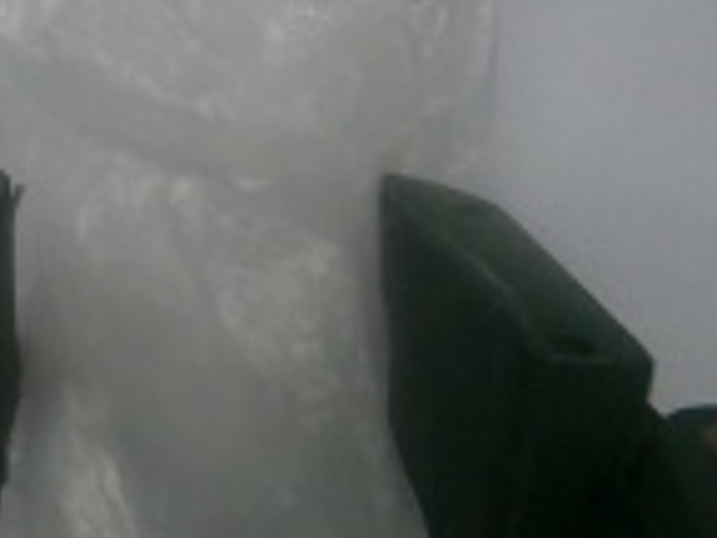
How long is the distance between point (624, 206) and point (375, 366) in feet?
0.14

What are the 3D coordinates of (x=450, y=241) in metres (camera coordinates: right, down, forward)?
(0.007, -0.002, 0.088)

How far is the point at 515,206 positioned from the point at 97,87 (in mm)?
45

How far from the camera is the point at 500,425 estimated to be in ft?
0.26

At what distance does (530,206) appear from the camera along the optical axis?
12.1cm

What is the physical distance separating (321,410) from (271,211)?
0.02m

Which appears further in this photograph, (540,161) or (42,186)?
(540,161)

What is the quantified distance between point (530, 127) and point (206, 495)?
57 millimetres

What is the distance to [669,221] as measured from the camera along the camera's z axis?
128 mm

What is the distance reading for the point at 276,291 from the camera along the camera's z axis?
96 millimetres

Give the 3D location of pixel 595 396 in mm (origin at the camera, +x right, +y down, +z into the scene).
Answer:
(15, 8, 76)

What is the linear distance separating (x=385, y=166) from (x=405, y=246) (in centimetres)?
1.2

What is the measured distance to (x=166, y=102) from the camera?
0.327ft

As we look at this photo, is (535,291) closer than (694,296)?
Yes

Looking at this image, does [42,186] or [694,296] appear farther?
[694,296]

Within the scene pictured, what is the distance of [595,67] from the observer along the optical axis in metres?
0.14

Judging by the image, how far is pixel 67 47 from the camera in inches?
3.92

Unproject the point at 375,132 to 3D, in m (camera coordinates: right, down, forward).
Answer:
(0.001, -0.013, 0.104)

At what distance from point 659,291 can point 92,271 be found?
0.06 meters

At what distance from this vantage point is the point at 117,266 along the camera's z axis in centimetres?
9.3

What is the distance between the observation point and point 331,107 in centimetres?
10.4
